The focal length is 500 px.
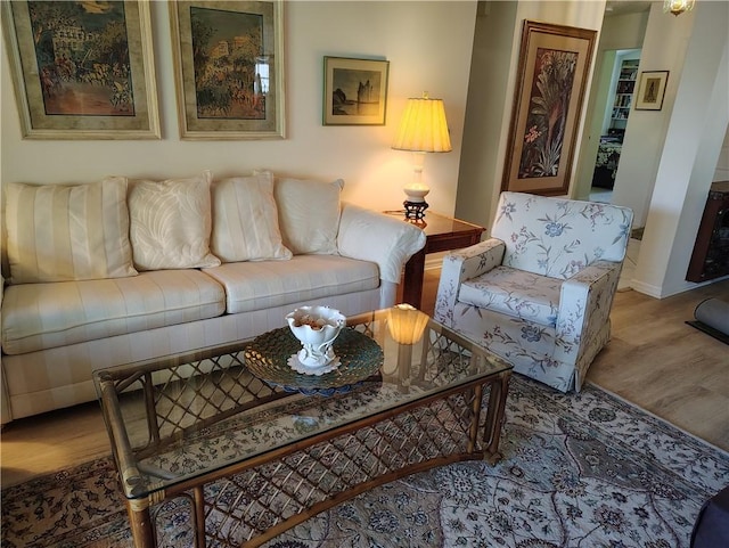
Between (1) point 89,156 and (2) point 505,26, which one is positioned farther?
(2) point 505,26

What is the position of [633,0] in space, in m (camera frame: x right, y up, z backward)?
(2.77, 2.81, -5.18)

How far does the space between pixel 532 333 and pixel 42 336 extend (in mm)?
2090

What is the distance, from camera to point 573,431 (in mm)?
2131

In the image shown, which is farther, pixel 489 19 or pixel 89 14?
pixel 489 19

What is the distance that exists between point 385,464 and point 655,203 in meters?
3.09

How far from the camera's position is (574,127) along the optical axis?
4418mm

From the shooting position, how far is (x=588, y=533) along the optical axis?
5.32 ft

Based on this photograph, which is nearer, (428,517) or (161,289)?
(428,517)

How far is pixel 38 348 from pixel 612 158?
8.89 metres

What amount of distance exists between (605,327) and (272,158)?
84.1 inches

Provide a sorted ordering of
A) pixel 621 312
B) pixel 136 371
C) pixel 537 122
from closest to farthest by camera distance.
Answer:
1. pixel 136 371
2. pixel 621 312
3. pixel 537 122

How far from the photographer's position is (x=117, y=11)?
2.37 meters

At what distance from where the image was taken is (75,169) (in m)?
2.47

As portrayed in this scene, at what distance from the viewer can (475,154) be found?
4.27 m

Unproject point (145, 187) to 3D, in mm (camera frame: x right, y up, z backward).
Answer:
(-1072, 423, -2461)

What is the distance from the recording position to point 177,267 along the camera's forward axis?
2.46m

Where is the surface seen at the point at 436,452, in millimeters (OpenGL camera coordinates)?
(277, -685, -1929)

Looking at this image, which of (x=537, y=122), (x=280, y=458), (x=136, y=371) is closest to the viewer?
(x=280, y=458)

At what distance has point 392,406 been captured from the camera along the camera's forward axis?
60.5 inches

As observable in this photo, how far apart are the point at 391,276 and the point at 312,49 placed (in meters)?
1.42

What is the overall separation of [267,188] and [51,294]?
45.6 inches

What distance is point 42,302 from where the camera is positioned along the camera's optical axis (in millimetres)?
1950
